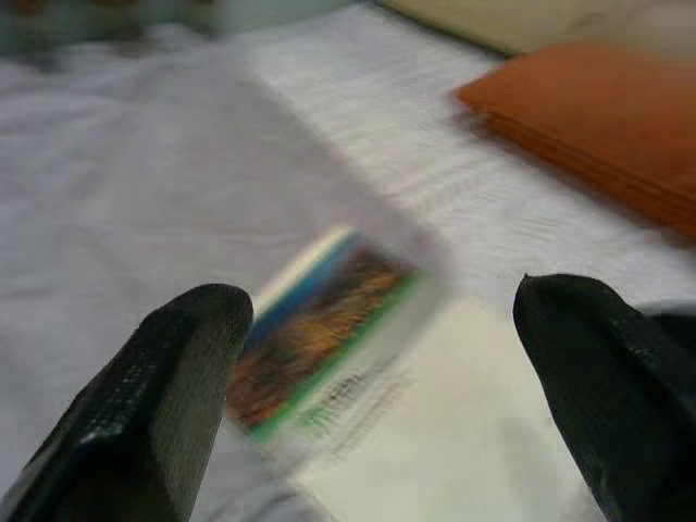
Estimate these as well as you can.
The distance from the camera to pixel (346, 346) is 13.6 inches.
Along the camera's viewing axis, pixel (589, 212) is 19.6 inches out.
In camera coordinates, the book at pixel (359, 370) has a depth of 12.9 inches.
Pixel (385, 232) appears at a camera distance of 17.6 inches.
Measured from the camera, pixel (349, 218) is 18.2 inches away.
